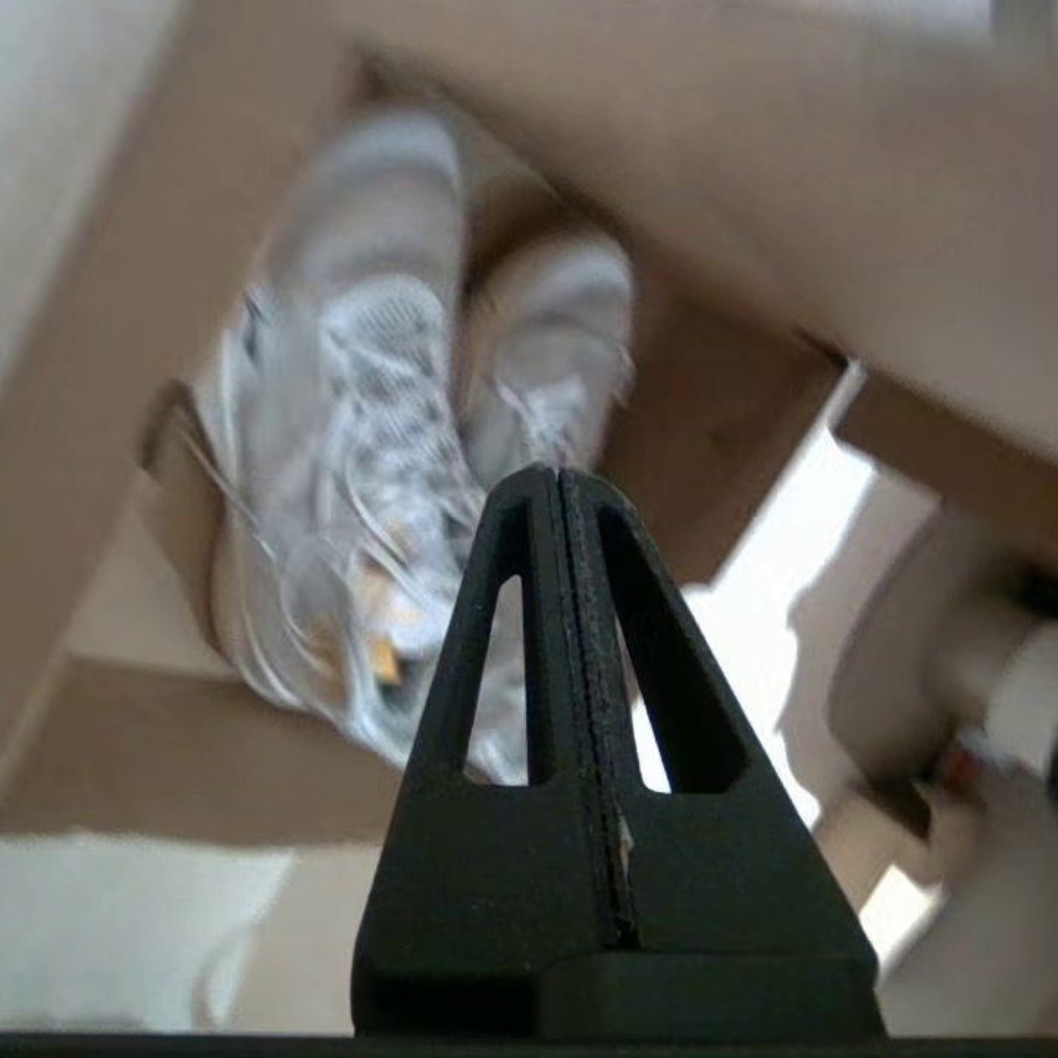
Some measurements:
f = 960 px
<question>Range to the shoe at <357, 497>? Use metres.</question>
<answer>Approximately 0.394 m.</answer>
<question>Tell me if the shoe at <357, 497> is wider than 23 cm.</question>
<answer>No.</answer>
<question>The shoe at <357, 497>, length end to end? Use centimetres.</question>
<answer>Roughly 24.5 cm.</answer>
